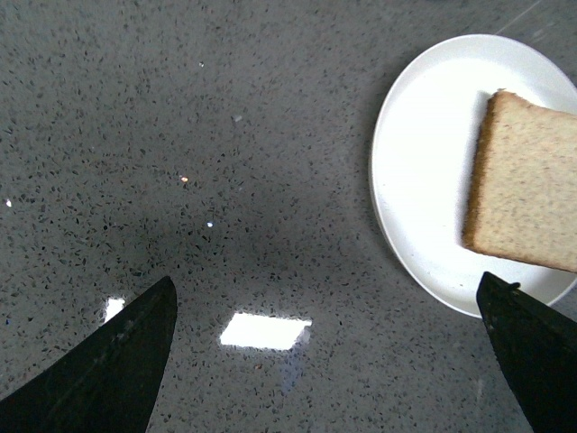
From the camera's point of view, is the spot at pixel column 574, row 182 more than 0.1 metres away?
Yes
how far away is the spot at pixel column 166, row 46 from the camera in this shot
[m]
About 0.203 metres.
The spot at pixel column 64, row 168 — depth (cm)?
Roughly 18.4 centimetres.
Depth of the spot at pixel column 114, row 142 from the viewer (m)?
0.191 metres.
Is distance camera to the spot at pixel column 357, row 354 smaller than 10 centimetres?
No
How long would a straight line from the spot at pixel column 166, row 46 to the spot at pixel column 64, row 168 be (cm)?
About 8.7 centimetres.
